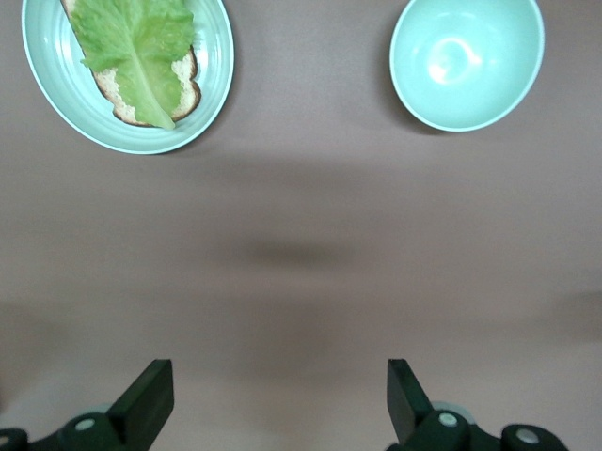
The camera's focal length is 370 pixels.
* **the plate near 42,85 side relative to gripper (left/right):** left
* **gripper advance to level with the plate near 42,85 (cm):** 20.4
* **wrist cam up-down from the gripper axis to the plate near 42,85 (cm; positive means down):** -18.6
